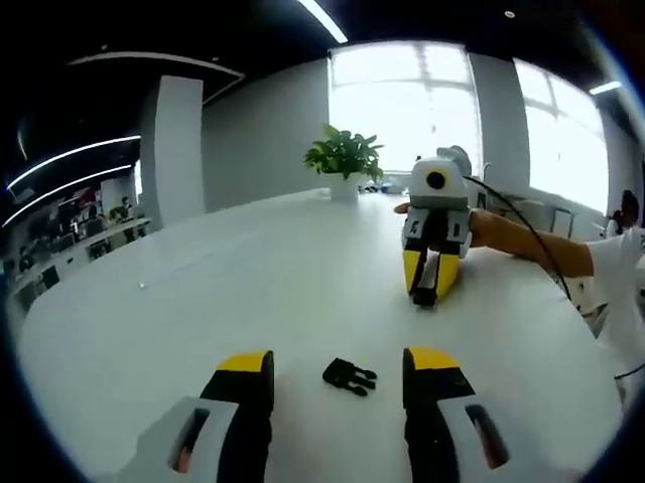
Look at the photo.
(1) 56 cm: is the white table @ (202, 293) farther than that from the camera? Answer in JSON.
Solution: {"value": false}
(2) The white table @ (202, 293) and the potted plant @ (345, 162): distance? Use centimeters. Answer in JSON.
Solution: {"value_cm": 80.8}
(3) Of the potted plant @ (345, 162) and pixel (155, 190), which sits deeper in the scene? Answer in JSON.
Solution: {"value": "pixel (155, 190)"}
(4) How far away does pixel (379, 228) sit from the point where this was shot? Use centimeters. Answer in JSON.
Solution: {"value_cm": 45.9}
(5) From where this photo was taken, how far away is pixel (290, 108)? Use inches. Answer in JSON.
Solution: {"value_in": 86.9}
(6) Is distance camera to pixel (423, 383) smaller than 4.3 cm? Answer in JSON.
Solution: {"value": false}
